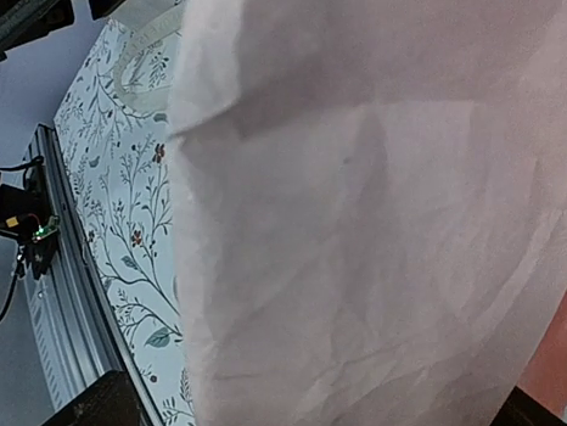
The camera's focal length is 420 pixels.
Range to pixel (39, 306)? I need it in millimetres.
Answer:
around 456 mm
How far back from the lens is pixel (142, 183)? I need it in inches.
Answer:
around 14.1 in
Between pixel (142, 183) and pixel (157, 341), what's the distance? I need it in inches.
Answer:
around 5.6 in
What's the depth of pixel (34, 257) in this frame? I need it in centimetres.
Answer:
around 47.3 cm
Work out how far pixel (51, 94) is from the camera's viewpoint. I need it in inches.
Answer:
around 24.8 in
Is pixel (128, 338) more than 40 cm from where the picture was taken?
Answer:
no
